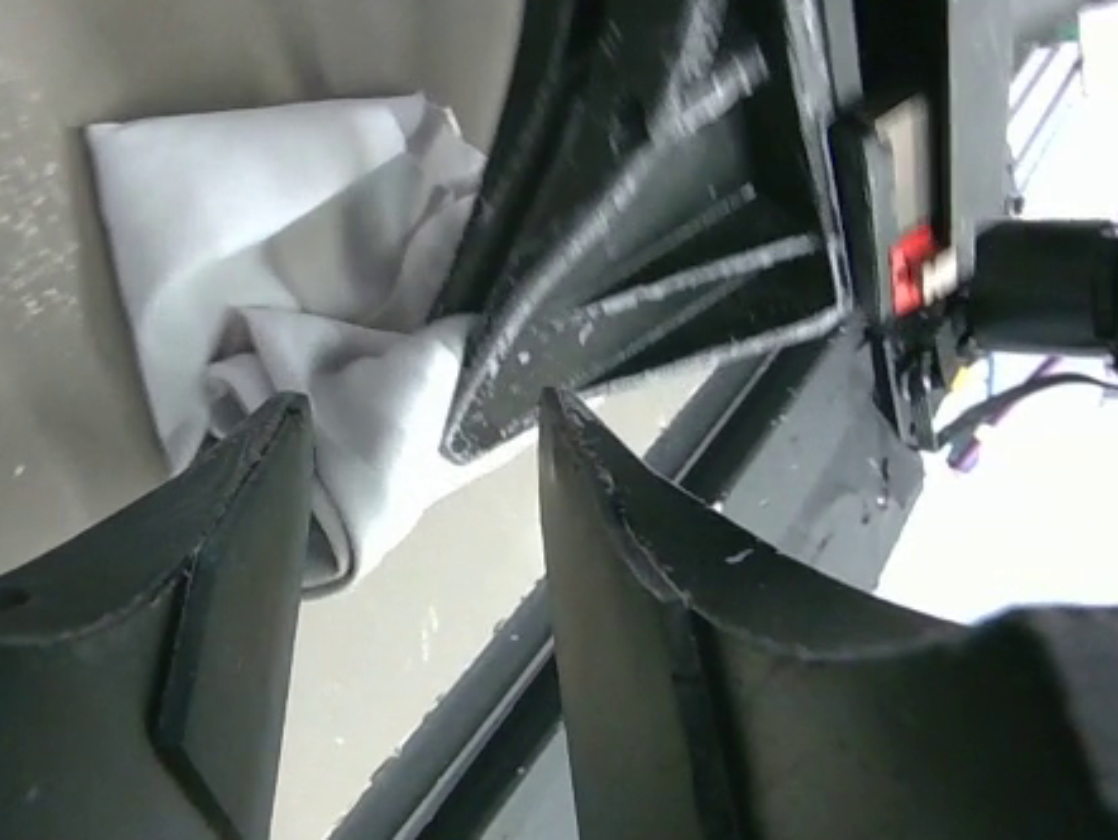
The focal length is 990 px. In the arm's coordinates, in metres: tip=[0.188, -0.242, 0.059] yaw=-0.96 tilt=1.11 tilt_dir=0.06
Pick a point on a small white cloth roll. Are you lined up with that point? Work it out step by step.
Small white cloth roll: at (282, 236)
Where the gripper would land if lowered vertically: (231, 391)
Error right in the image ≈ 0.008 m
Error up in the image ≈ 0.029 m
Image right, in the arm's axes = (cos(yaw), sin(yaw)) = (cos(-0.96), sin(-0.96)) = (0.574, -0.819)
Image up, in the arm's axes = (-sin(yaw), cos(yaw)) = (0.819, 0.574)
Move = error right × image right + error up × image up = 0.008 × (0.574, -0.819) + 0.029 × (0.819, 0.574) = (0.028, 0.010) m
Target = tip + move = (0.188, -0.242) + (0.028, 0.010) = (0.216, -0.232) m
Length of the move = √(0.028² + 0.010²) = 0.030 m
Lined up (within 0.02 m)? 0.030 ≥ 0.02, so no
